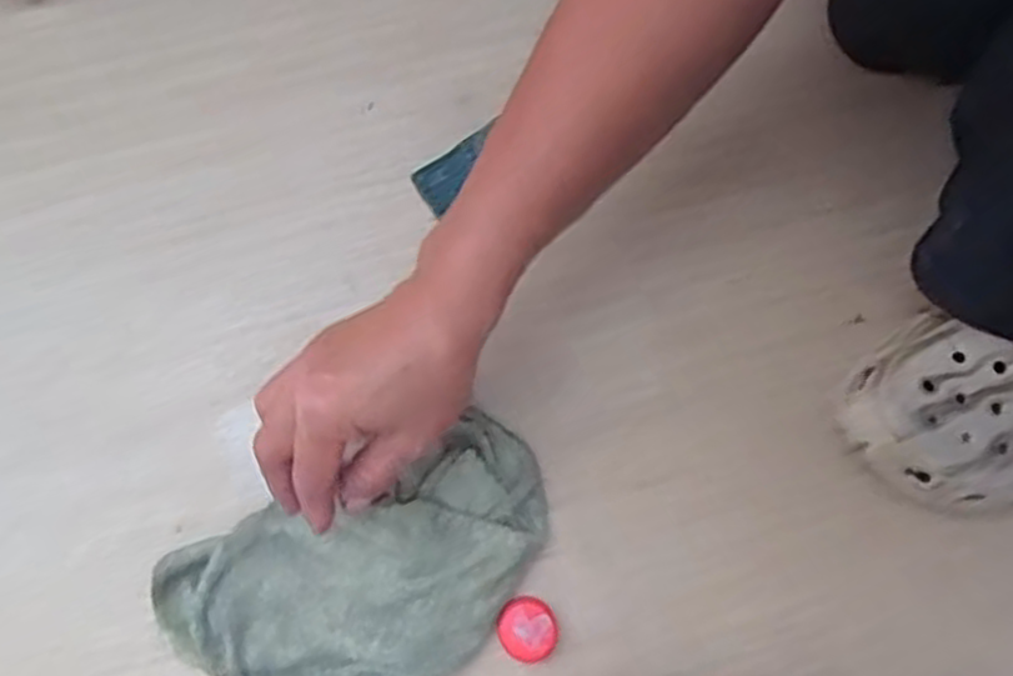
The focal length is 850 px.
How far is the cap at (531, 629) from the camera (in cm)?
43.2
